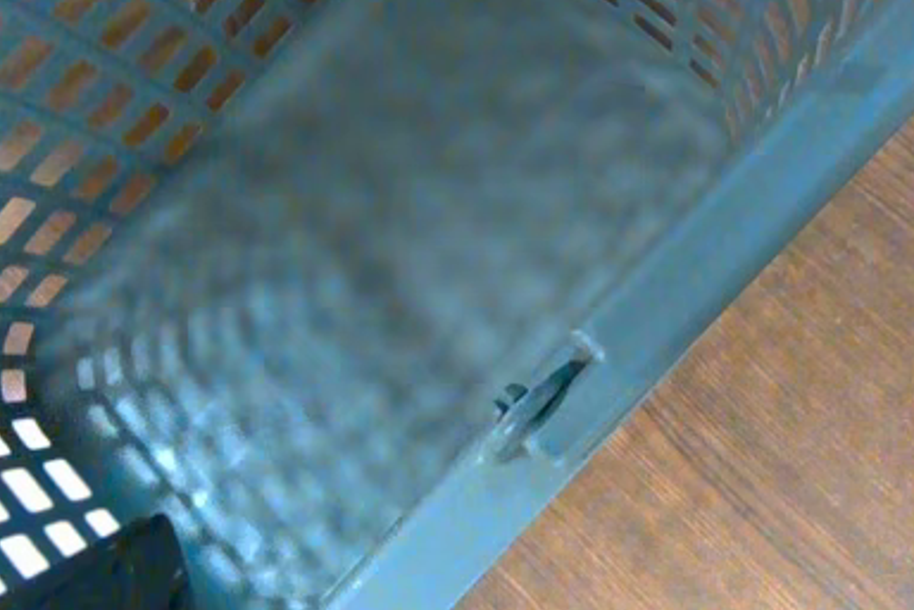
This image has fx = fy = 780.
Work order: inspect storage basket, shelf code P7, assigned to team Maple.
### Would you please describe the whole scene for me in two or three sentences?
The view looks down into a blue-grey plastic basket with rows of slots in its sides and a smooth rim. The basket rests on a brown surface with a wood-like grain, and a dark object pokes in at the lower left edge. The inside of the basket is blurry, with patches of light near the lower left.

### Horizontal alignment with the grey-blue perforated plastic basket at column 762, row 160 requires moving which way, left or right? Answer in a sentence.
In this image, the grey-blue perforated plastic basket at column 762, row 160 sits on the gripper's right.

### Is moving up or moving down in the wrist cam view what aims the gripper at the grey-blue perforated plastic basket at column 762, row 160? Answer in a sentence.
In image space, the end effector points at the grey-blue perforated plastic basket at column 762, row 160 after moving up.

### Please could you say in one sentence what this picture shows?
It shows a close-up, slightly blurry view into a blue-grey slotted plastic basket on a brown wood-grain surface.

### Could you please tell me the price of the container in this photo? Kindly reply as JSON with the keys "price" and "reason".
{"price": null, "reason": "The price cannot be determined from the photo."}

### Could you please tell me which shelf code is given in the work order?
The shelf code given is P7.

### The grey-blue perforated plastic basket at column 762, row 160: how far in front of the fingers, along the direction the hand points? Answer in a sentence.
Counting only the direction the gripper points, the grey-blue perforated plastic basket at column 762, row 160 is ahead of the jaw tips by 0.064 m.

